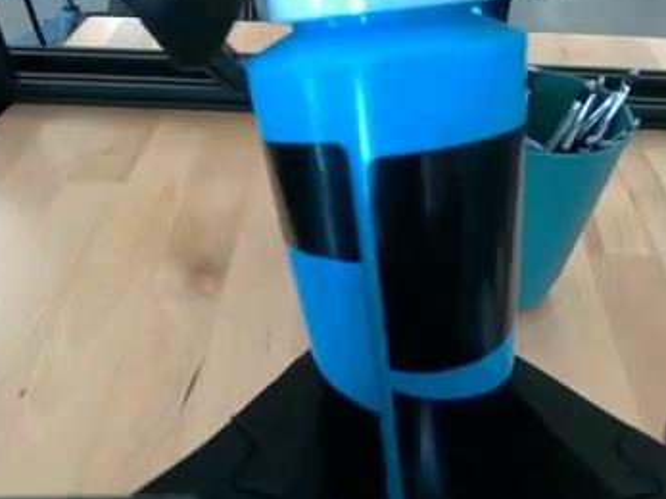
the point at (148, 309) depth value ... 0.38 m.
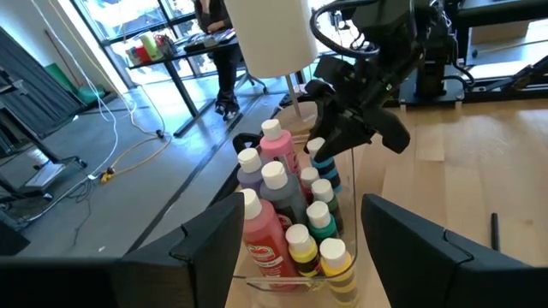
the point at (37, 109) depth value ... 3.79 m.
